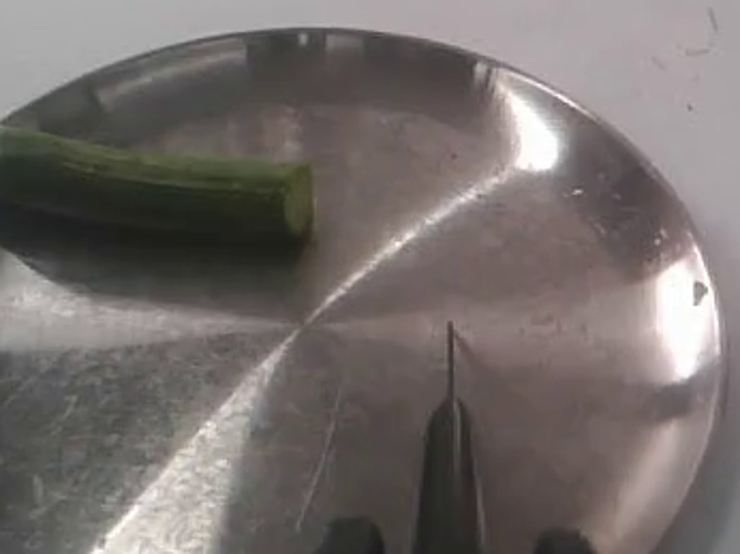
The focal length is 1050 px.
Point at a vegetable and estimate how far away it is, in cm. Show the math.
Pixel: (242, 199)
Opposite edges: (110, 223), (121, 151)
Span in the image = √((121 − 110)² + (223 − 151)²) = 73 px
True span ≈ 2.4 cm
Depth = focal length × true span / span in the image = 1050 × 2.4 / 73 = 34.5 cm
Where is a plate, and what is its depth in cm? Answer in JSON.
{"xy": [101, 437], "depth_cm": 30.2}
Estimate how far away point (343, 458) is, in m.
0.299
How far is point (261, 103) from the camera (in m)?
0.398
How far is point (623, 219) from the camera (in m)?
0.359
